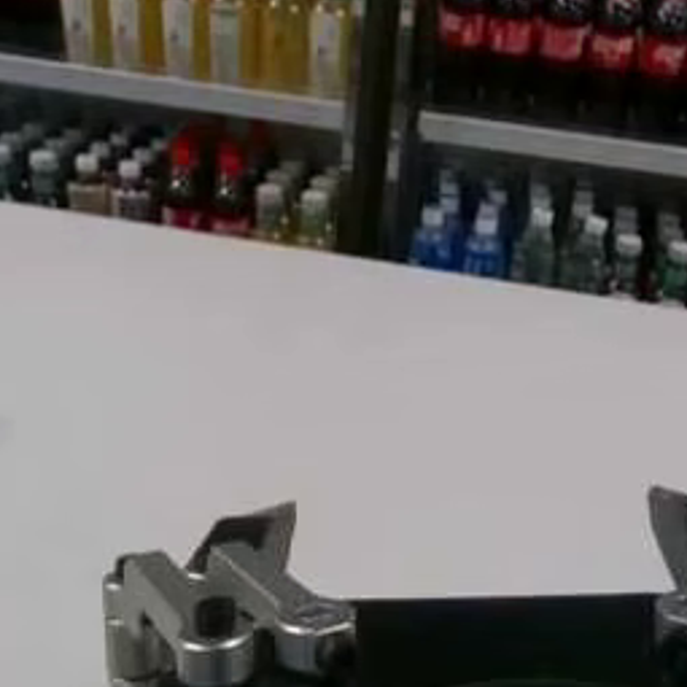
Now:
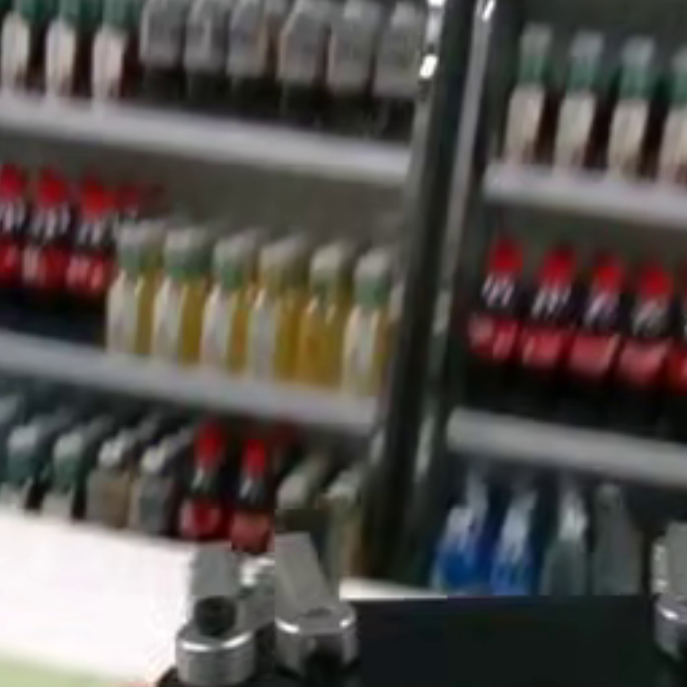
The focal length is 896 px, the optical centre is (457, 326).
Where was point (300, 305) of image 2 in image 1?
[261, 2]
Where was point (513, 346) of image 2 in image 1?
[481, 39]
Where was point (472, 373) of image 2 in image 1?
[441, 69]
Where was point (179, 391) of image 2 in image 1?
[147, 99]
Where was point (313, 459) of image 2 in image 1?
[288, 164]
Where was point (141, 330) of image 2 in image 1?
[99, 33]
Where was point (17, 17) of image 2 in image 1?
out of view
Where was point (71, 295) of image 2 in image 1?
out of view
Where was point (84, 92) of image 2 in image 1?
out of view
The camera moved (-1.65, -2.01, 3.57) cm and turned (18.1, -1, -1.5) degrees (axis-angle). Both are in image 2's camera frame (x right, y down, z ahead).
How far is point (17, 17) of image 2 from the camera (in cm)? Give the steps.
Match in image 1: out of view, so can't triangulate
Depth ≈ 133.9 cm
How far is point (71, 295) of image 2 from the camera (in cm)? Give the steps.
Match in image 1: out of view, so can't triangulate
Depth ≈ 135.5 cm
